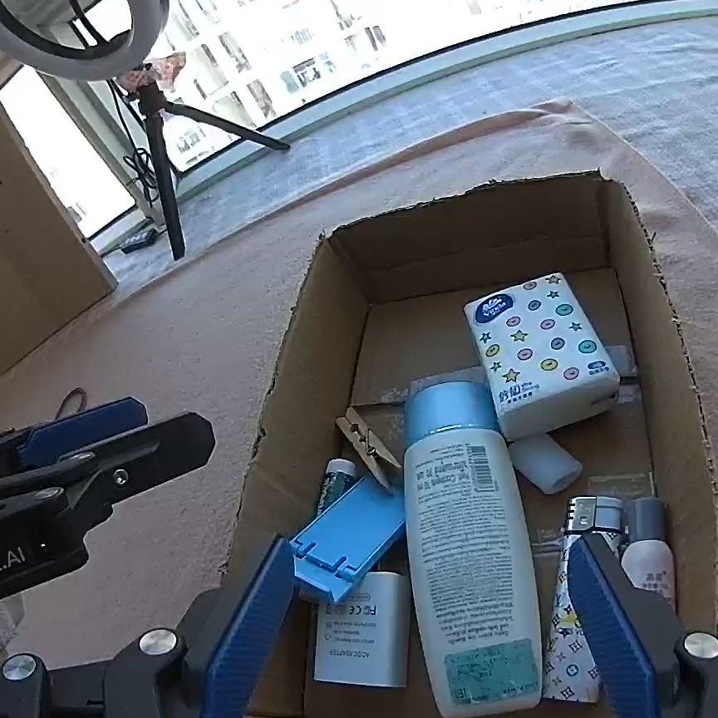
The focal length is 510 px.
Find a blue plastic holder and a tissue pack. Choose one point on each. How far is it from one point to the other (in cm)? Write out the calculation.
Blue plastic holder: pixel (351, 538), depth ≈ 20.8 cm
Tissue pack: pixel (538, 347), depth ≈ 22.0 cm
Offset across the image ≈ 11.4 cm
Depth offset = 22.0 - 20.8 = 1.2 cm
Distance = sqrt(offset across the image^2 + depth offset^2) = sqrt(11.4^2 + 1.2^2) = 11.5 cm
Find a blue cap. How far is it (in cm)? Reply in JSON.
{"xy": [449, 408], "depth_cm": 22.6}
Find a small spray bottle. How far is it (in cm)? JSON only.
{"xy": [650, 563], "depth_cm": 16.6}
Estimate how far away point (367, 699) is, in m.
0.194
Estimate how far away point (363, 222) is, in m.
0.275
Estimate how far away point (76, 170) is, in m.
0.530
